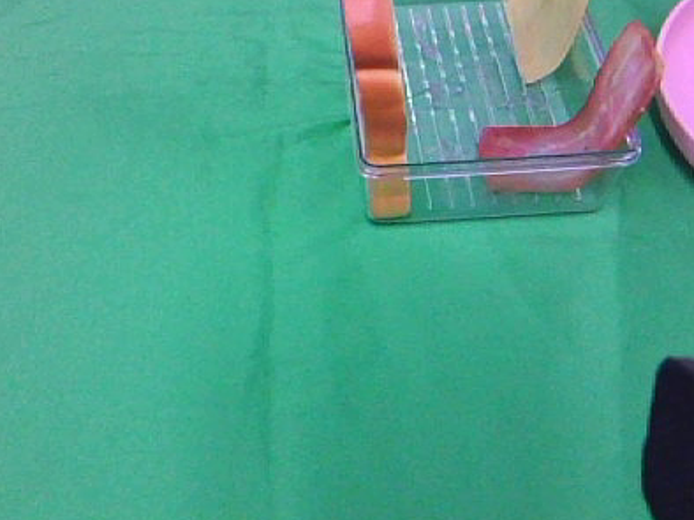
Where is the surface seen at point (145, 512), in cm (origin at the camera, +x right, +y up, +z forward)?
(-8.2, -10.2, 36.0)

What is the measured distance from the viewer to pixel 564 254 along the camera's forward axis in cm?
43.6

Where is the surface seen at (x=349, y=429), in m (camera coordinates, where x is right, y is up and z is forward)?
(0.001, -0.073, 0.382)

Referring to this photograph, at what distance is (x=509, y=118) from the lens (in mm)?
489

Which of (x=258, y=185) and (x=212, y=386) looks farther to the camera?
(x=258, y=185)

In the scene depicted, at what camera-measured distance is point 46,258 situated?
432 millimetres

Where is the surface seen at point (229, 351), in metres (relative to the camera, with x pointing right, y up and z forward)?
(-0.054, -0.042, 0.403)

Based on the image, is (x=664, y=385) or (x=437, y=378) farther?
(x=437, y=378)

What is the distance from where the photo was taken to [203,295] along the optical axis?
42.0 centimetres

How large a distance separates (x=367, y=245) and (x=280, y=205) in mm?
52

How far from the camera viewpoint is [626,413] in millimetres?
389

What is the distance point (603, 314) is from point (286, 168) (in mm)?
176

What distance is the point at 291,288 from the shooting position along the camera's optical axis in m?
0.423

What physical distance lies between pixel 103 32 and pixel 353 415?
0.299m

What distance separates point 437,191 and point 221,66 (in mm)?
170

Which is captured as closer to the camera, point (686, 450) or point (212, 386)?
point (686, 450)

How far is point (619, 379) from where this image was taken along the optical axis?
398 mm

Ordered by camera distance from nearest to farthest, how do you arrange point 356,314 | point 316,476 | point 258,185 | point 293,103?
1. point 316,476
2. point 356,314
3. point 258,185
4. point 293,103

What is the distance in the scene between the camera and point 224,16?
540 millimetres

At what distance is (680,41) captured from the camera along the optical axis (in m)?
0.502

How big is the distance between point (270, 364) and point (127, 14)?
0.270 m

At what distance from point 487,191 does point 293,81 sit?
5.66 inches

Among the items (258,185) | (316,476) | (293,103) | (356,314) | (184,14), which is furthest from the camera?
(184,14)
